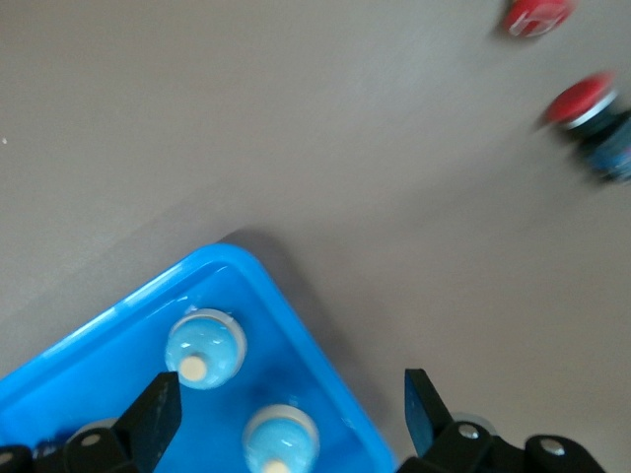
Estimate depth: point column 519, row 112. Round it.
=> 12 inches
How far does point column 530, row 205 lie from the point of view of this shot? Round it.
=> 12 inches
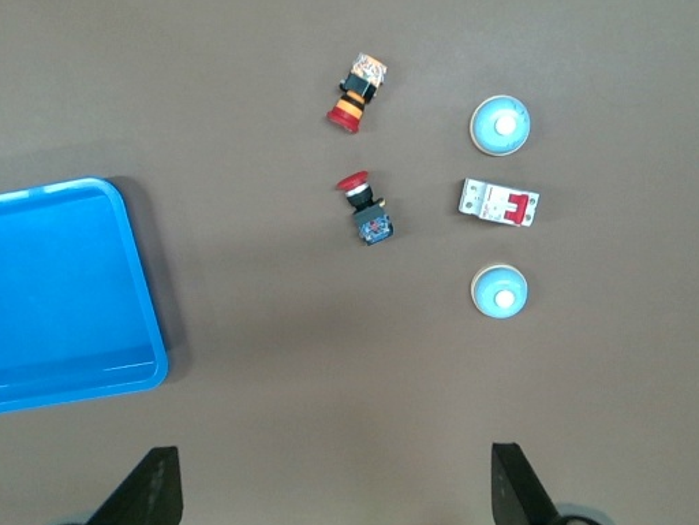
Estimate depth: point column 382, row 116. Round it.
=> 23 inches
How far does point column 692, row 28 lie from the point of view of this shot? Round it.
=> 21 inches
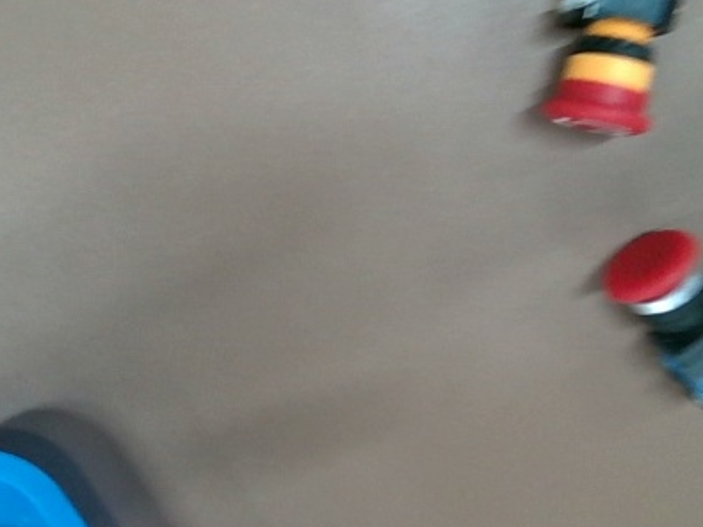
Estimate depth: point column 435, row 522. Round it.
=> 13 inches
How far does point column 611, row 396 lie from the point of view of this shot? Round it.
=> 12 inches
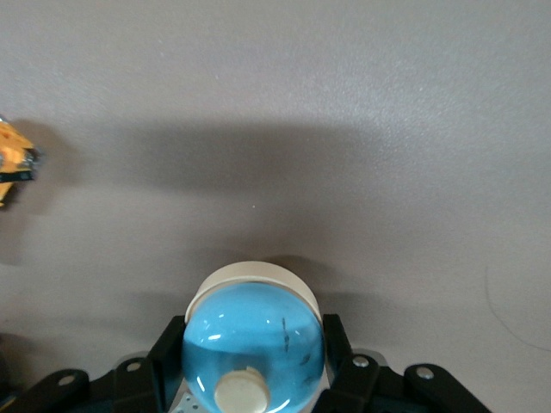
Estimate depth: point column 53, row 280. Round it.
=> 7 inches
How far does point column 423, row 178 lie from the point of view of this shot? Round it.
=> 6 inches
